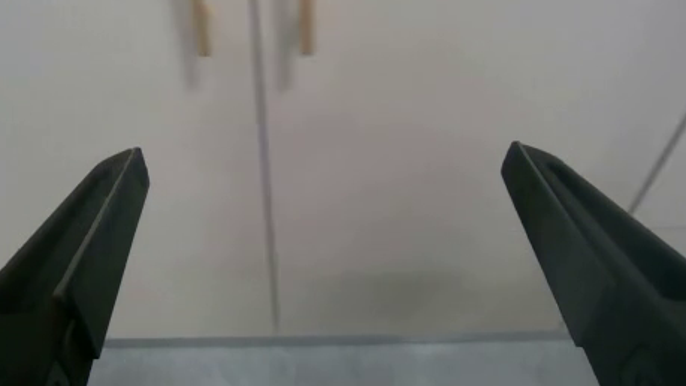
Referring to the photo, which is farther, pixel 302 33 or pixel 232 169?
pixel 232 169

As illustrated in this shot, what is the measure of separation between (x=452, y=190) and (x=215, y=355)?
1.676 feet

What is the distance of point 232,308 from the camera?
0.644 meters

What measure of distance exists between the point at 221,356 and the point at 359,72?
58.4 centimetres

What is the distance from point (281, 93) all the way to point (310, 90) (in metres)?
0.025

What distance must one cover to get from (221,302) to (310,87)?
34.3 centimetres

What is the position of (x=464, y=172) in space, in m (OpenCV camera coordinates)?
(0.122, -0.022, 0.512)

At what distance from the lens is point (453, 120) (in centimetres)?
46.4

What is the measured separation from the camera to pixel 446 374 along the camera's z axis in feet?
2.667

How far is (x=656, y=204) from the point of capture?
579mm

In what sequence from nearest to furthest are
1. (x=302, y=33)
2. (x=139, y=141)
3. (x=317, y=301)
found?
1. (x=302, y=33)
2. (x=139, y=141)
3. (x=317, y=301)

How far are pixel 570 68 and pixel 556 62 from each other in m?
0.016

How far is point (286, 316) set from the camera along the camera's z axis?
26.36 inches

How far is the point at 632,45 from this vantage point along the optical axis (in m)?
0.430

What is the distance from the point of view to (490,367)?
825 millimetres

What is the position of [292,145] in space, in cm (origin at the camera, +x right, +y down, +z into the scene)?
(-5.0, -4.6, 46.3)

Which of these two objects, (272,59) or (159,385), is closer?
(272,59)

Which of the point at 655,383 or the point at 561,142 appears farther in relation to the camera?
the point at 561,142

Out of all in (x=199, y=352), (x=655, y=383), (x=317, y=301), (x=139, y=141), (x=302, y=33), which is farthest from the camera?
(x=199, y=352)

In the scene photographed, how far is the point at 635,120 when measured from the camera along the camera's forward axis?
0.490 meters

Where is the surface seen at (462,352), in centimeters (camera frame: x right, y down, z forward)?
(19.7, 26.6, 84.3)

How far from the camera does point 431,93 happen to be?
43.9 centimetres

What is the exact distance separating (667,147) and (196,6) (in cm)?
48.0
